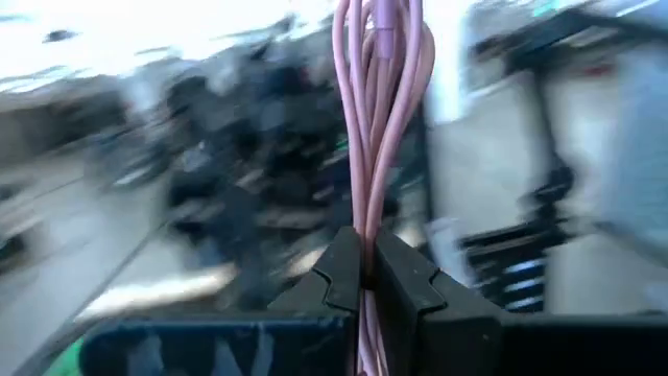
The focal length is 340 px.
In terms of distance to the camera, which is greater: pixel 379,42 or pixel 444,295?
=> Pixel 379,42, by depth.
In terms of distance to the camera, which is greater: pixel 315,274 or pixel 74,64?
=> Pixel 74,64, by depth.
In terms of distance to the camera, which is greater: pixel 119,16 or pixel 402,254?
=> Pixel 119,16, by depth.
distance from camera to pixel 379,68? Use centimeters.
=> About 9.7 cm.
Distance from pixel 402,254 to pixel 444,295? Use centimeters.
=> About 2.1 cm, straight-line.
